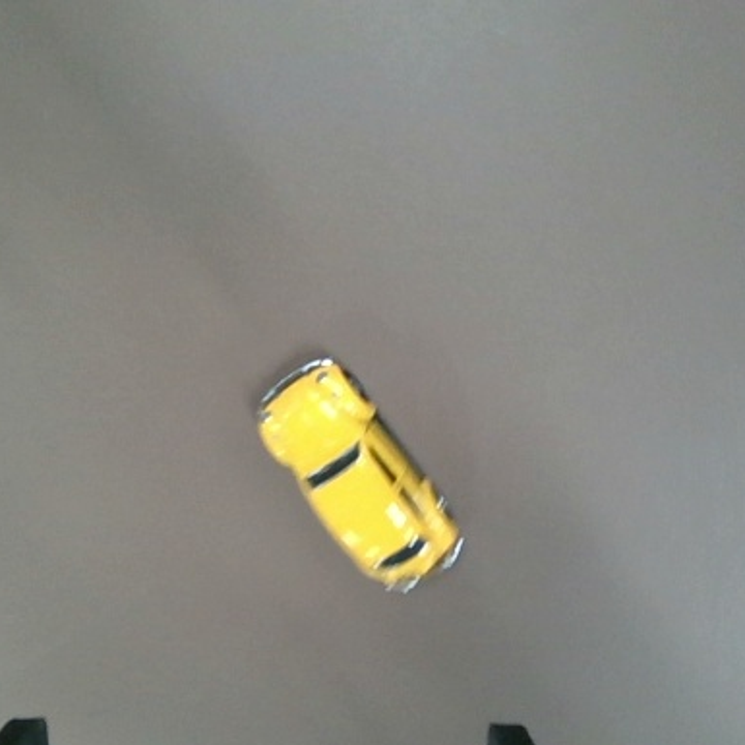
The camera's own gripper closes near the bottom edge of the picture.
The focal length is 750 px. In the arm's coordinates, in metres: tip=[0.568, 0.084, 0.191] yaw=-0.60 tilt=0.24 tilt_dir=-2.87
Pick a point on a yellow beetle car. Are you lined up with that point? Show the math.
Yellow beetle car: at (322, 426)
Spot straight below the gripper: (354, 499)
Gap right in the picture ≈ -0.014 m
Gap up in the picture ≈ 0.029 m
Picture right, in the arm's axes = (cos(yaw), sin(yaw)) = (cos(-0.60), sin(-0.60)) = (0.825, -0.565)
Picture up, in the arm's axes = (-sin(yaw), cos(yaw)) = (0.565, 0.825)
Move = gap right × picture right + gap up × picture up = -0.014 × (0.825, -0.565) + 0.029 × (0.565, 0.825) = (0.005, 0.032) m
Goal = tip + move = (0.568, 0.084) + (0.005, 0.032) = (0.573, 0.116) m
Distance to move = √(0.005² + 0.032²) = 0.032 m
Lined up (within 0.02 m)? 0.032 ≥ 0.02, so no
